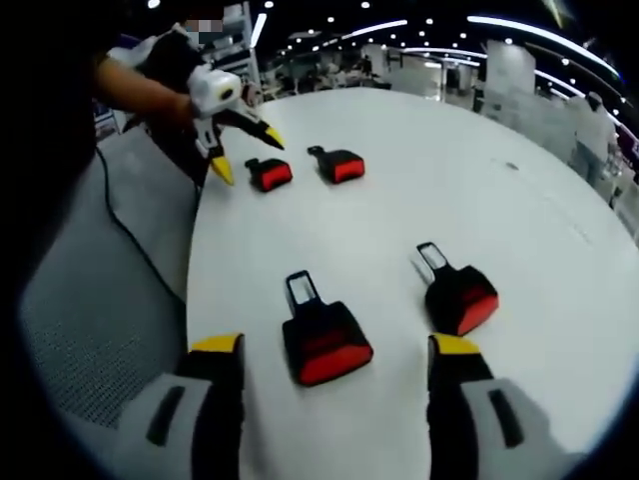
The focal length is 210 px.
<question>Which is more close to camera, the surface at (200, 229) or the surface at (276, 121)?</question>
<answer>In the comparison between the surface at (200, 229) and the surface at (276, 121), the closer to the camera is the surface at (200, 229).</answer>
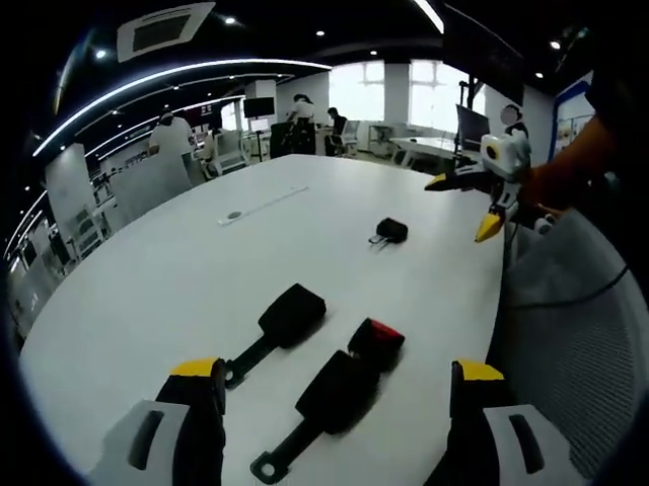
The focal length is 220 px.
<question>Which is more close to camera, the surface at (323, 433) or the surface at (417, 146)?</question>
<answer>In the comparison between the surface at (323, 433) and the surface at (417, 146), the closer to the camera is the surface at (323, 433).</answer>
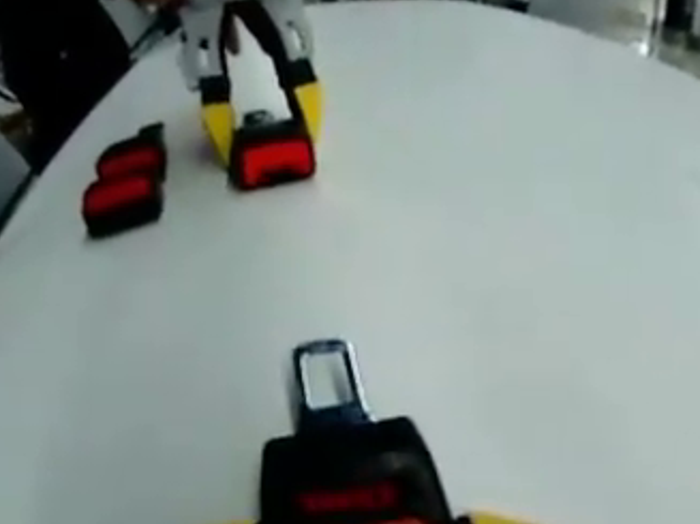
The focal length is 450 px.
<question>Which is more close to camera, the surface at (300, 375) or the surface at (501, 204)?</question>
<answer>In the comparison between the surface at (300, 375) and the surface at (501, 204), the closer to the camera is the surface at (300, 375).</answer>
